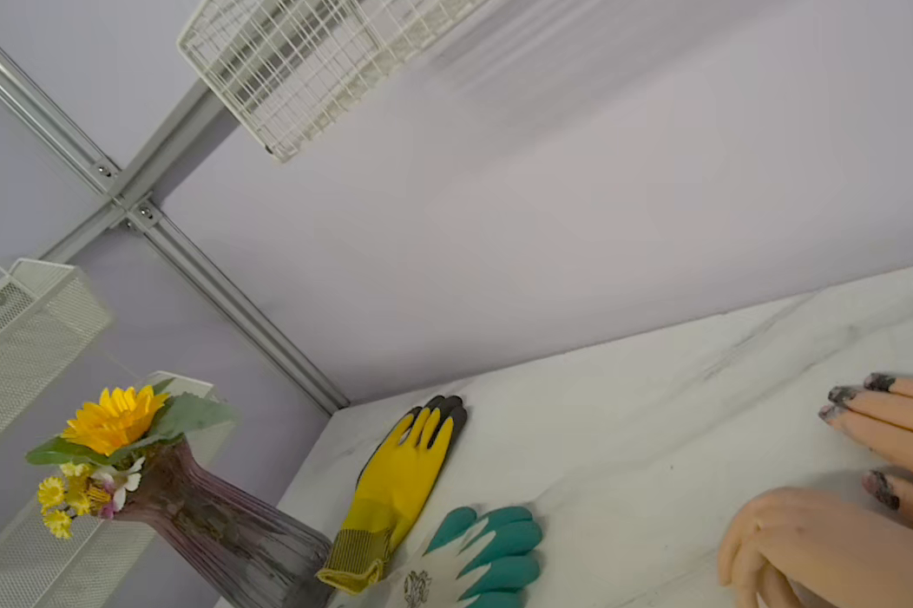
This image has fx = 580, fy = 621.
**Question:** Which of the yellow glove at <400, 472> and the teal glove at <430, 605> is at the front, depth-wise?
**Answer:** The teal glove.

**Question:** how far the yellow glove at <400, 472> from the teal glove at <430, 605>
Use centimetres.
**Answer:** 18.2 centimetres.

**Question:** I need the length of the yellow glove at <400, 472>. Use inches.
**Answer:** 8.8 inches.

